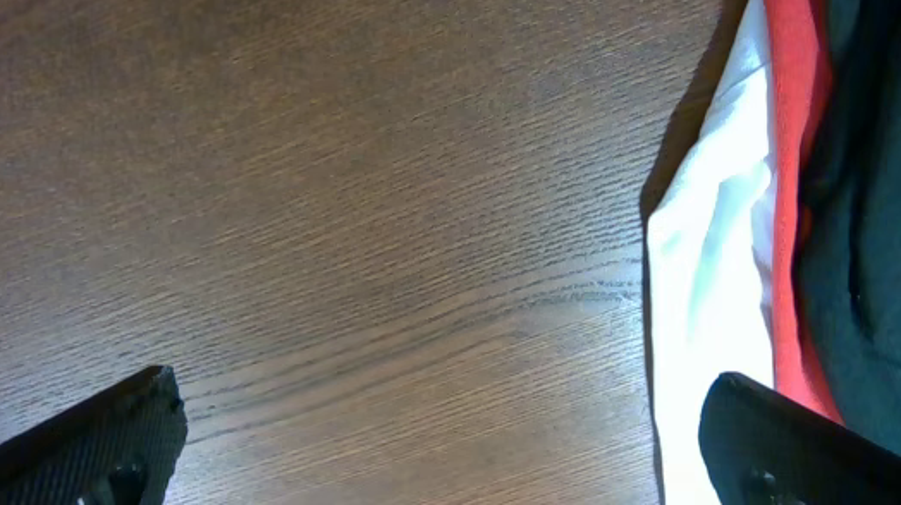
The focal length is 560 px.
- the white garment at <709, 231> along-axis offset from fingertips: 12 centimeters
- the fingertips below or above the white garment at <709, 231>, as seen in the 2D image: below
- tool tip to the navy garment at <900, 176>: 18 centimeters
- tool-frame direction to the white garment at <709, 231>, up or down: down
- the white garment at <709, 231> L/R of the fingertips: right
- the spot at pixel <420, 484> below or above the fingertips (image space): below
